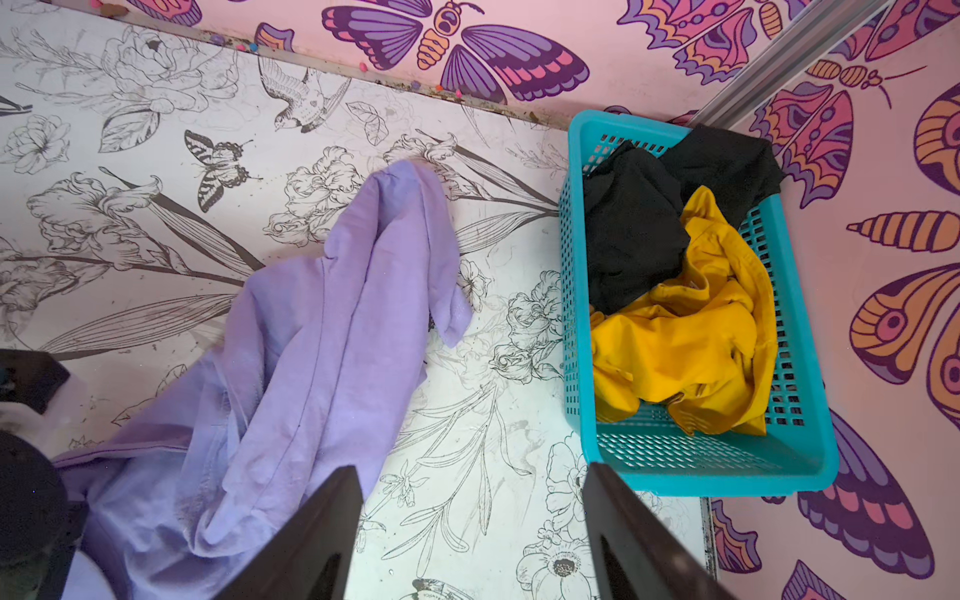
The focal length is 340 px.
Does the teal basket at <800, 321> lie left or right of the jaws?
Right.
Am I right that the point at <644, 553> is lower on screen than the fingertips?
Yes.
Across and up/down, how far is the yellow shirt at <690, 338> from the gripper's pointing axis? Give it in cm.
Right 20.2 cm and down 8.6 cm.
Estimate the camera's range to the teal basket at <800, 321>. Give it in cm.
35.1 cm.
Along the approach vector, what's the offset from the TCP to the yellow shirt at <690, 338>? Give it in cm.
20.3 cm.
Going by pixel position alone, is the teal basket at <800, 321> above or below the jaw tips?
Above.
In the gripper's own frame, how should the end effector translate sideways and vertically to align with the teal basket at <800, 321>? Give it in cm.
Right 34.0 cm and down 9.3 cm.
